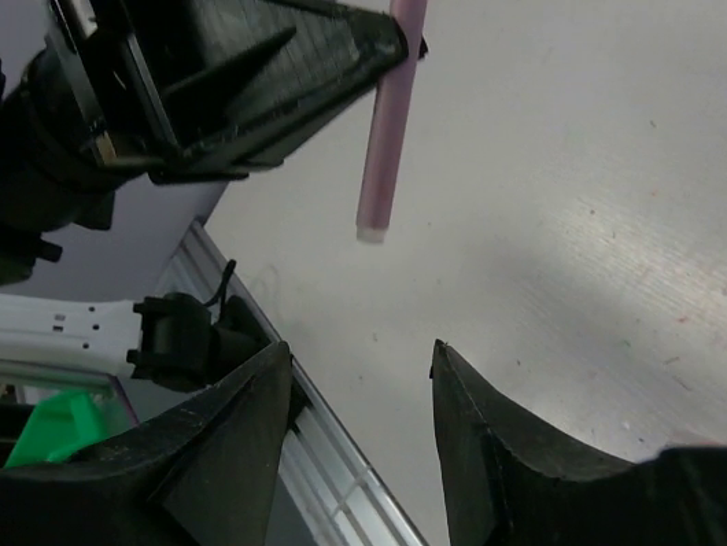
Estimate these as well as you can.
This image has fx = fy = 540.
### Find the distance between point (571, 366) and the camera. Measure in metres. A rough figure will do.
0.38 m.

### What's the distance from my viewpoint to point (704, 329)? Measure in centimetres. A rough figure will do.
33 cm.

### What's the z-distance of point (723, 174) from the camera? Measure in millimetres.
347 mm.

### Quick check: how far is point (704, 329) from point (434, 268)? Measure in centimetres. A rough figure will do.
22 cm.

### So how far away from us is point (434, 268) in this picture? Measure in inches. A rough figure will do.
19 in.

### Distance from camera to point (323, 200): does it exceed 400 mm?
Yes.

